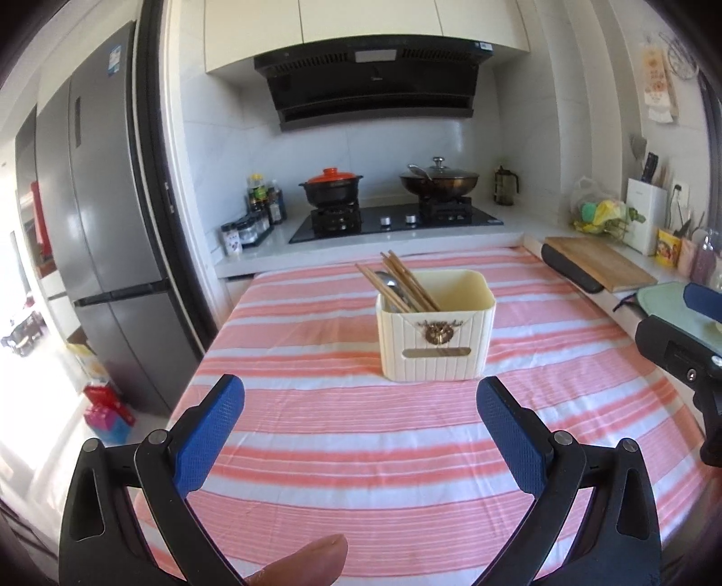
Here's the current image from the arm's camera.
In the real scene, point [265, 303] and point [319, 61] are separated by 90.8 centimeters, point to point.
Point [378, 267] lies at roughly 76.9 centimeters from the camera.
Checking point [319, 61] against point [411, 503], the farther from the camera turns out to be point [319, 61].
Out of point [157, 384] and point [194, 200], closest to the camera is point [194, 200].
